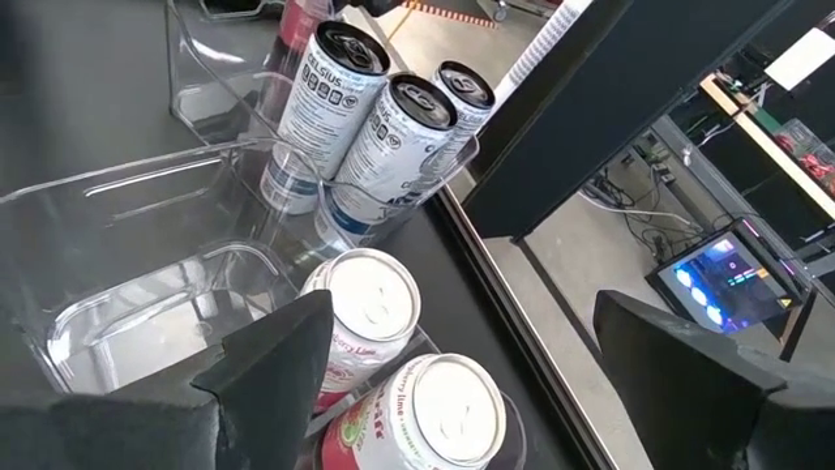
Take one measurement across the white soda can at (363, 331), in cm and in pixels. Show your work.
Actual span ≈ 6.7 cm
Endpoints: (354, 250), (369, 376)
Apparent span = √((369 - 354)² + (376 - 250)²) = 127 px
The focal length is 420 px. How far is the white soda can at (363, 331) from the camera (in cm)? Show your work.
Depth = focal length · actual span / apparent span = 420 · 6.7 / 127 = 22.2 cm
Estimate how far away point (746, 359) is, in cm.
6.7
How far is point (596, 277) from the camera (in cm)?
213.8
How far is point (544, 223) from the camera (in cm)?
216.8
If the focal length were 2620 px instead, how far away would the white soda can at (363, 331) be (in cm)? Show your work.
Depth = focal length · actual span / apparent span = 2620 · 6.7 / 127 = 138.2 cm
